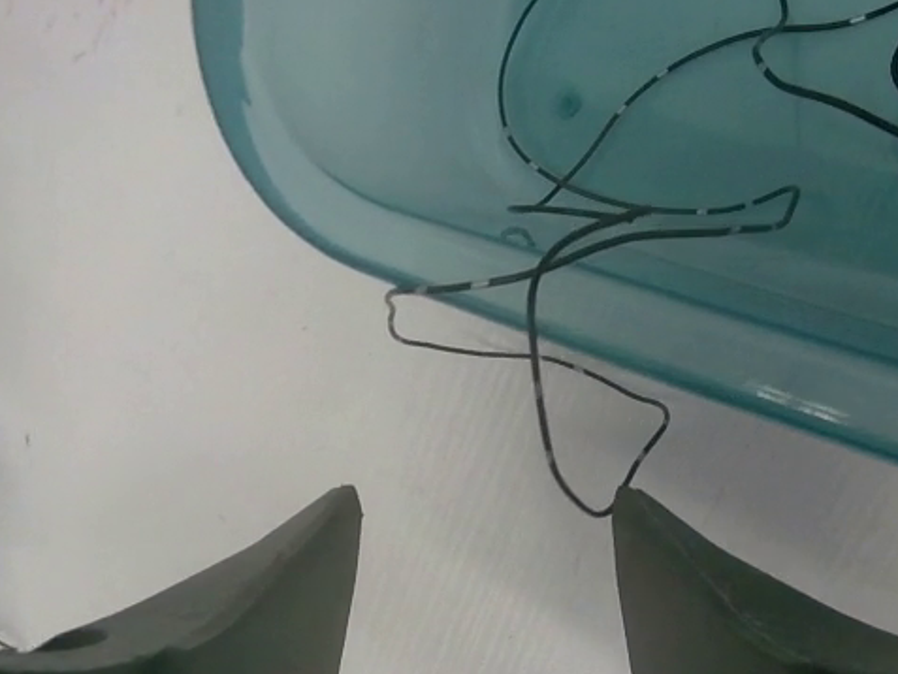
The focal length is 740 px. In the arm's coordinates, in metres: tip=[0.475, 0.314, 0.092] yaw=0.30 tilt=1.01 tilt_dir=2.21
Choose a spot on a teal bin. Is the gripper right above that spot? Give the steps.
Teal bin: pixel (885, 326)
Going straight down, the gripper lands at: (603, 500)
Error right in the picture ~ 0.074 m
Error up in the picture ~ 0.043 m
Picture right, in the arm's axes = (cos(yaw), sin(yaw)) = (cos(0.30), sin(0.30)) = (0.955, 0.296)
Picture up, in the arm's axes = (-sin(yaw), cos(yaw)) = (-0.296, 0.955)
Move = error right * picture right + error up * picture up = 0.074 * (0.955, 0.296) + 0.043 * (-0.296, 0.955) = (0.058, 0.063) m
Goal = tip + move = (0.475, 0.314) + (0.058, 0.063) = (0.533, 0.377) m
Distance to move = sqrt(0.058**2 + 0.063**2) = 0.086 m
Lined up (within 0.02 m)? 0.086 >= 0.02, so no
